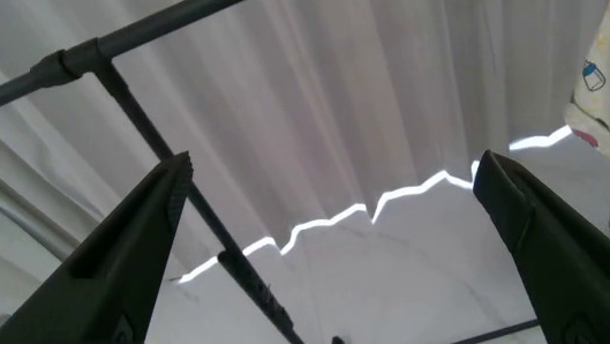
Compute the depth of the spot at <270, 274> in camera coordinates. Approx. 155.0 centimeters.
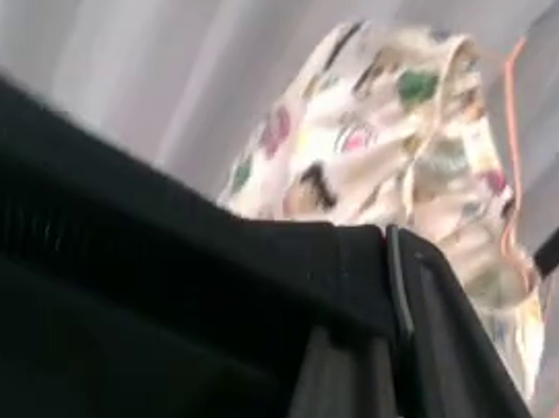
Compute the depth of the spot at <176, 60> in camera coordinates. Approx. 136.3 centimeters.
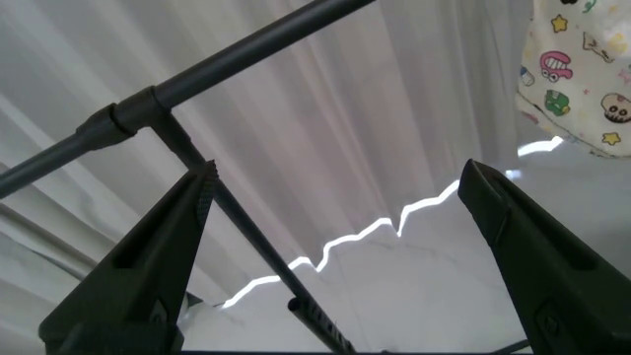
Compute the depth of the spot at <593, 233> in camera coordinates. Approx. 111.2 centimeters.
